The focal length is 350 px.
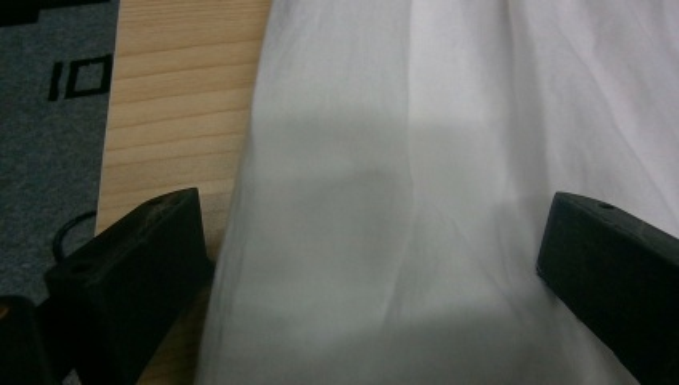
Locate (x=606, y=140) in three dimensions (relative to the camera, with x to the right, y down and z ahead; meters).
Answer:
(0.089, -0.017, 0.115)

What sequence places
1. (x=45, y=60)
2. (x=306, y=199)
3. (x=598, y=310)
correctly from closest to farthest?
(x=598, y=310) → (x=306, y=199) → (x=45, y=60)

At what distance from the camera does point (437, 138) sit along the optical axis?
119 millimetres

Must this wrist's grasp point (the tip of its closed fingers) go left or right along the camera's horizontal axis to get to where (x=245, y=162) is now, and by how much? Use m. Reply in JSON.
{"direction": "left", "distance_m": 0.040}

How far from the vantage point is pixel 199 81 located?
0.12m

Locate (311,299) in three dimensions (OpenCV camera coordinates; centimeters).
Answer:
(-0.8, 2.9, 9.6)

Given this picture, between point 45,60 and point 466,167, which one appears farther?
point 45,60

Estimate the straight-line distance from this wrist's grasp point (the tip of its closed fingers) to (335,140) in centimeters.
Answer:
2.3

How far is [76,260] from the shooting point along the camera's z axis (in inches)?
2.25

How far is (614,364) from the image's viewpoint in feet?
0.27

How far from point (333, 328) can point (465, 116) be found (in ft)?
0.27

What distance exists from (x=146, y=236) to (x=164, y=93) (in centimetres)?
7.6

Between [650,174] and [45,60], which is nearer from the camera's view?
[650,174]

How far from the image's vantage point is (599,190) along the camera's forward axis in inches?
4.36

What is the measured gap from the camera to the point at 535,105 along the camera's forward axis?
0.12 meters

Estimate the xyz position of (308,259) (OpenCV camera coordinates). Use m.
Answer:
(-0.009, 0.019, 0.101)

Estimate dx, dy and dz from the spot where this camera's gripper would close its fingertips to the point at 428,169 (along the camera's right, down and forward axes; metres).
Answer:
(0.019, -0.010, 0.003)

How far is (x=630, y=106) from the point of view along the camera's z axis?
12.3 cm

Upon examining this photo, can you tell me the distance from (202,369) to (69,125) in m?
0.94

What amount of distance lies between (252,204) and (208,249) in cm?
1.9

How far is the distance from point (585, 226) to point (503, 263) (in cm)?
2.2

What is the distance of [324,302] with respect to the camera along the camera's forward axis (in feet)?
0.32

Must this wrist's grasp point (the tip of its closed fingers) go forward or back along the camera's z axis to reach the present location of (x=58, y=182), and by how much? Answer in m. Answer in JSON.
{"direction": "forward", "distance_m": 0.632}

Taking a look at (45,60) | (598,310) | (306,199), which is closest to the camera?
(598,310)

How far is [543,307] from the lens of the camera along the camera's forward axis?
0.09m

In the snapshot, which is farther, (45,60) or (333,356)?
(45,60)

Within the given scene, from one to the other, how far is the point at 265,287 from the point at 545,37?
0.14 metres
